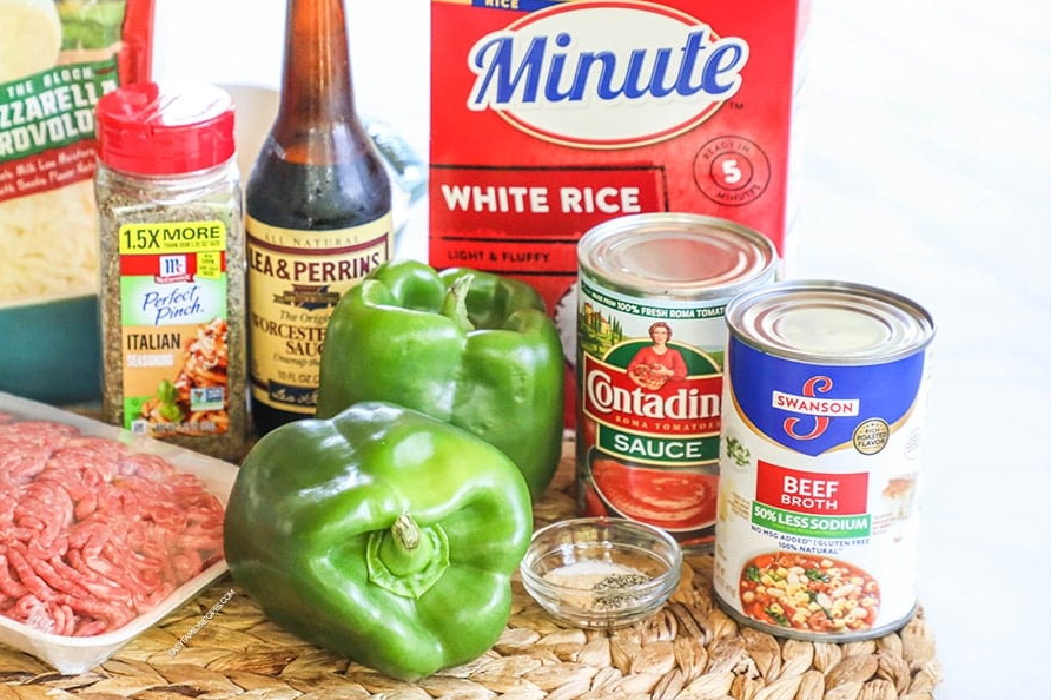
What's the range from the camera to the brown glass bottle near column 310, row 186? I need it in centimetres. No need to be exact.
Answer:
108 centimeters.
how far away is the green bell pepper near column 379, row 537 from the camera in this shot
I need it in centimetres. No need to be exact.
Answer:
98 centimeters.
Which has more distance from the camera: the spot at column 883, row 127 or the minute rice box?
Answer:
The spot at column 883, row 127.
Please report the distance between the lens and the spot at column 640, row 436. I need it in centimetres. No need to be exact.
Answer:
104 centimeters.
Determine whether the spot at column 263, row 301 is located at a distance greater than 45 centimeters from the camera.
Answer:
Yes.
